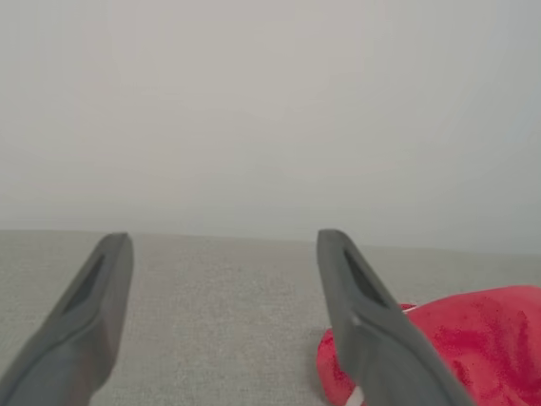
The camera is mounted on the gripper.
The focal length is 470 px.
### What margin of depth does the point at (304, 172) have over the point at (220, 312), in inches?
12.0

### What margin of depth does the point at (356, 1) have over the point at (71, 396), in inches?
20.3

### What margin of depth does the point at (110, 45) have over the garment near (538, 379), in inches?
11.2

### What margin of depth does the point at (106, 223) have over the point at (76, 373), in inches?
23.9

